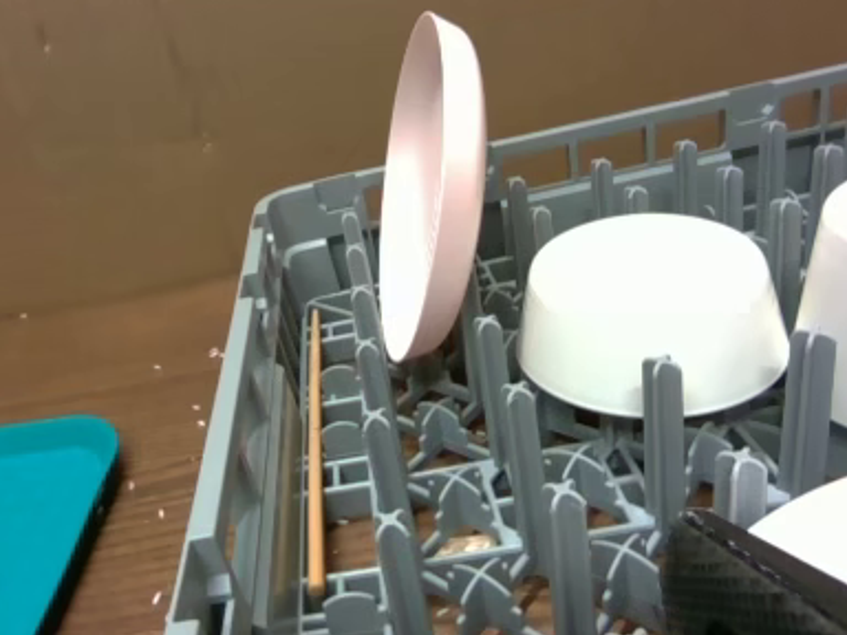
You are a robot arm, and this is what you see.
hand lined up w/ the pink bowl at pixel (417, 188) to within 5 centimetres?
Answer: no
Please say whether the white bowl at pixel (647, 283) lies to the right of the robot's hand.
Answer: yes
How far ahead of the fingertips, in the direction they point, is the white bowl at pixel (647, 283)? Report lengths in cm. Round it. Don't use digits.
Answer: twenty centimetres
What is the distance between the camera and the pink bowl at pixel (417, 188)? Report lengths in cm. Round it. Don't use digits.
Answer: forty-three centimetres
